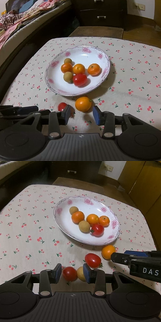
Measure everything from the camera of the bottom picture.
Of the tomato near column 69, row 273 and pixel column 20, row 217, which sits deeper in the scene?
pixel column 20, row 217
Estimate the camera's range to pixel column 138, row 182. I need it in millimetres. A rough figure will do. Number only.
735
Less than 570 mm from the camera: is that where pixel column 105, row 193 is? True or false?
false
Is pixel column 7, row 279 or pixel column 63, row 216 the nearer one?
pixel column 7, row 279
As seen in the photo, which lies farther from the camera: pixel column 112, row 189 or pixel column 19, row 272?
pixel column 112, row 189
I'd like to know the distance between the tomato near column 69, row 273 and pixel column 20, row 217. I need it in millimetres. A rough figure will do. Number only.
208
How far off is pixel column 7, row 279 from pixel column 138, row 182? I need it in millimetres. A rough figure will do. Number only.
1274
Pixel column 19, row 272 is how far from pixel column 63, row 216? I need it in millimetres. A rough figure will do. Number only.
177
